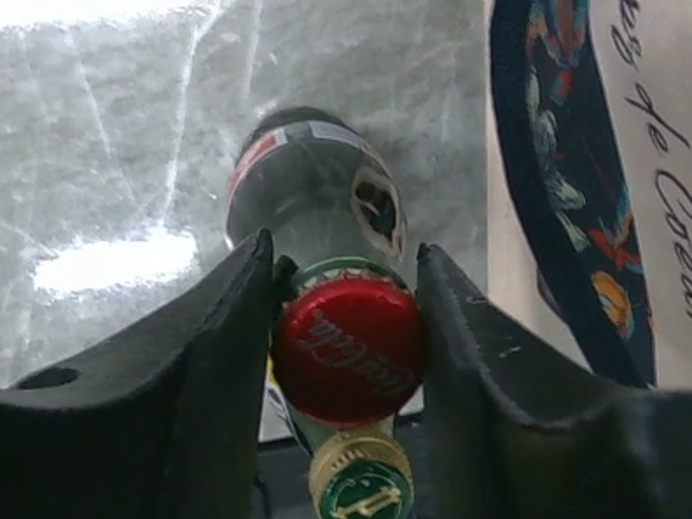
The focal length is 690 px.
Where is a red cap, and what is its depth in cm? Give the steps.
Position in the image: (350, 338)
Edge pixels: (326, 282), (373, 421)
Apparent size = sqrt((373 - 326)**2 + (421 - 282)**2) = 147 px
Actual size ~ 2.6 cm
Distance from the camera = focal length * actual size / apparent size = 690 * 2.6 / 147 = 12.2 cm
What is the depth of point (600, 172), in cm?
23.1
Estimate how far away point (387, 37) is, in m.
0.352
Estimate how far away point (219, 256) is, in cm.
35.6
